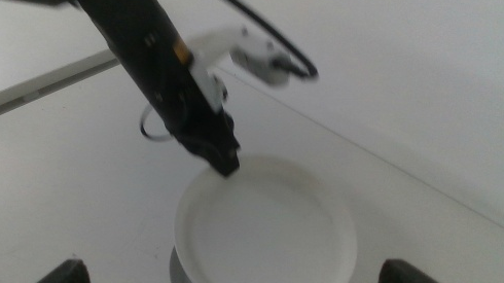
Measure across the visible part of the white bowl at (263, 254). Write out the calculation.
Real size ≈ 19.3 cm
Opposite edges: (175, 240), (355, 261)
Size in pixels = √((355 − 175)² + (261 − 240)²) = 181 px
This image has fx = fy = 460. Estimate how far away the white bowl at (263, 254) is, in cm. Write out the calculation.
Depth = focal length × real size ÷ size in pixels = 460 × 19.3 ÷ 181 = 49.0 cm
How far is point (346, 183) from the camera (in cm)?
66.1
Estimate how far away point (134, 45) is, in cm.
35.6
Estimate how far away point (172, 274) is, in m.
0.53
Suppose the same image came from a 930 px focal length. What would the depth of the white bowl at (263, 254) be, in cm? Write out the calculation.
Depth = focal length × real size ÷ size in pixels = 930 × 19.3 ÷ 181 = 99.2 cm
